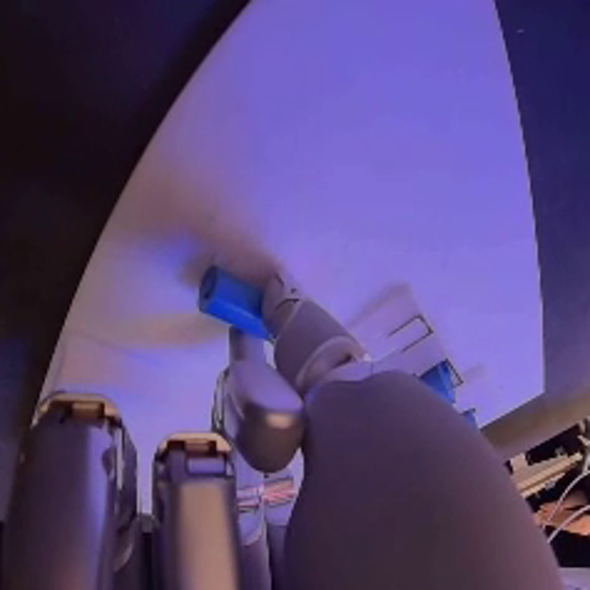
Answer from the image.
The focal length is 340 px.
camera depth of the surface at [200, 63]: 3.2 in.
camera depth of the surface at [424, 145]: 4.2 in.
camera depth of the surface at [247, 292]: 5.0 in.
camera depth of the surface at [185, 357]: 6.0 in.
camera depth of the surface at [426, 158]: 4.3 in.
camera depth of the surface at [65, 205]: 3.7 in.
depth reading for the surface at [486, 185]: 4.7 in.
